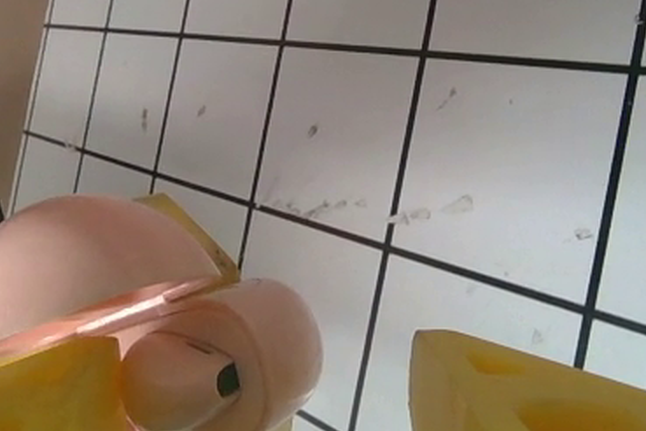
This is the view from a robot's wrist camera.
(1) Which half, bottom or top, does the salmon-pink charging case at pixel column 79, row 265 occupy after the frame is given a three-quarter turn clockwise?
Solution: bottom
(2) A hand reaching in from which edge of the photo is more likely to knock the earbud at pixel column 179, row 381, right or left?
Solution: left
